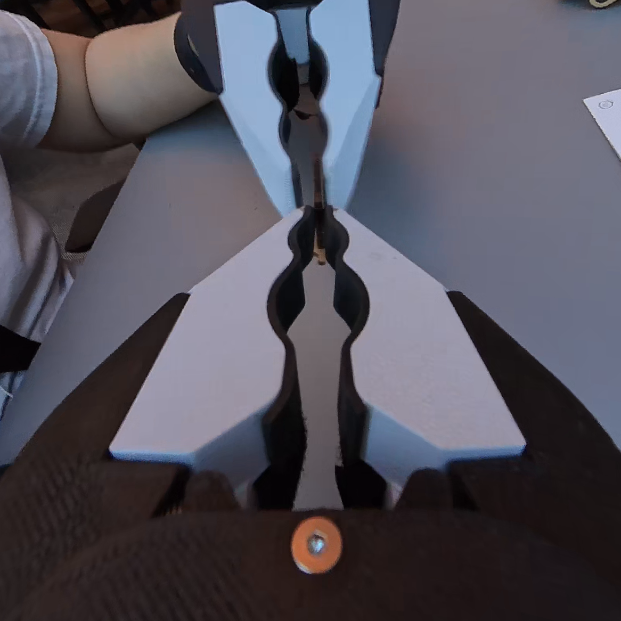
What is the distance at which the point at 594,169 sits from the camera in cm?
20.2

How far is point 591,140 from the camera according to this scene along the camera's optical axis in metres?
0.210

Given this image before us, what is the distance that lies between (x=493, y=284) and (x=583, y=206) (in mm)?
60

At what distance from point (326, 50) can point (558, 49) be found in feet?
0.608

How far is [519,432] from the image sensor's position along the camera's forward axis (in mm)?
69

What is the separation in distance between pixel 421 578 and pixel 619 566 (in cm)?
2.5

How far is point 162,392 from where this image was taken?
0.252 feet

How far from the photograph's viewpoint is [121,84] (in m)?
0.339

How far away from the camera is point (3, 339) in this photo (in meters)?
0.277

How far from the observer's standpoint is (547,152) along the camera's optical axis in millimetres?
216

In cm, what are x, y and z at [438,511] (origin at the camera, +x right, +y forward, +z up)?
(1.7, 6.1, -2.6)

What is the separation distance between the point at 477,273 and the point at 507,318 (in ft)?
0.088

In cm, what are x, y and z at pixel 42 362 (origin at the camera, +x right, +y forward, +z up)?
(-17.0, 28.9, -3.0)

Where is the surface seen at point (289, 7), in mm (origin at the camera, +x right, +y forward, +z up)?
(-9, 178, 140)

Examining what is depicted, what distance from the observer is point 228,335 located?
87 mm

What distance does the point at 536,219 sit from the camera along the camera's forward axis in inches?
7.96
